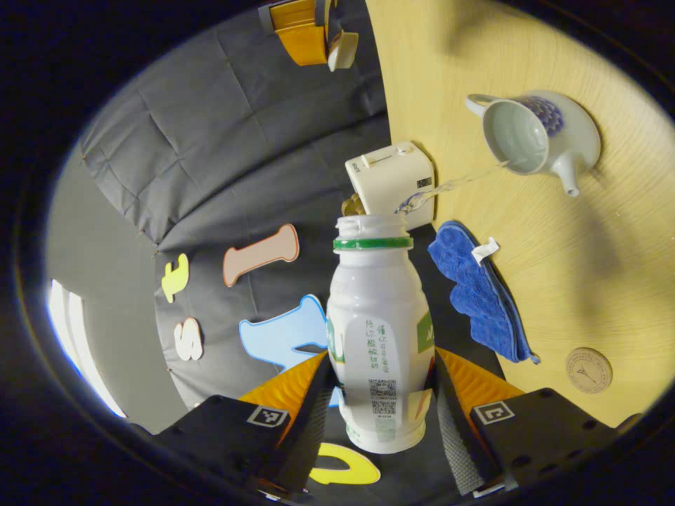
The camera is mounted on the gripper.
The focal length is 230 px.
Checking the surface at (531, 242) against the folded blue cloth at pixel (481, 295), the one with less depth is the surface at (531, 242).
Given the surface at (297, 136) and the surface at (458, 388), the farther one from the lens is the surface at (297, 136).
From the viewpoint, the surface at (316, 102) is farther than the surface at (410, 164) by approximately 7.1 in.
The estimated depth of the surface at (437, 214) from the camera is 18.1 in.
Relative to the camera, the surface at (225, 298) sits at a depth of 26.2 in.
In the real scene, the folded blue cloth at pixel (481, 295) and the surface at (531, 242) are separated by 5.7 in, point to point.
The estimated distance from the surface at (410, 164) to the surface at (458, 388) is 14.9 in.
